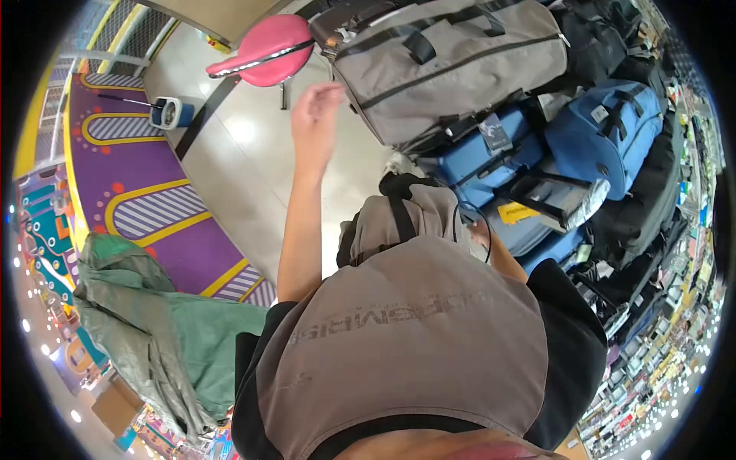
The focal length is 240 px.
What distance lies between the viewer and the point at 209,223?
4.660 ft

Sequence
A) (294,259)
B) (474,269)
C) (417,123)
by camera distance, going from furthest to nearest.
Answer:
(417,123) > (294,259) > (474,269)

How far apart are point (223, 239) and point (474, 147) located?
173.7cm

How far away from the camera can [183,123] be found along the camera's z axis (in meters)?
1.331

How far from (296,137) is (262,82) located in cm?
77.1

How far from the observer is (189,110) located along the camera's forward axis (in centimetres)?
136.8

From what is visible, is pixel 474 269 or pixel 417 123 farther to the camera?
pixel 417 123

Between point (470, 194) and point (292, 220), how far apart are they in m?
0.665

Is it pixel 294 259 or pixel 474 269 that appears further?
pixel 294 259

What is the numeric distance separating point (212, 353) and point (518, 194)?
1.442 metres

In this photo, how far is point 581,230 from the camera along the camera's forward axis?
2.661ft

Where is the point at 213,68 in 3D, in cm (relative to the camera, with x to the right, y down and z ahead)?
(-59.7, -60.9, 59.0)

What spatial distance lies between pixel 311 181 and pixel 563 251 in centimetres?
114.5

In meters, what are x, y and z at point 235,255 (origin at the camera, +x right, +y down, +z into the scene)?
(-1.086, 0.209, 1.665)

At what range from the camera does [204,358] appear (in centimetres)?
70.4

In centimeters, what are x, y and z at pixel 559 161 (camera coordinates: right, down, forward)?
(75.0, -26.9, 68.7)

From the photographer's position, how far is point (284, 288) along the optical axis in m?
0.356

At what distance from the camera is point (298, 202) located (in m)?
0.320

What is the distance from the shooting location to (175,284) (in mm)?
913

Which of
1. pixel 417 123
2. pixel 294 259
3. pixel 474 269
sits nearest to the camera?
pixel 474 269

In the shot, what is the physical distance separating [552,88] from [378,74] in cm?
75.9

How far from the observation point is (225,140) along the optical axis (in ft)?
4.644
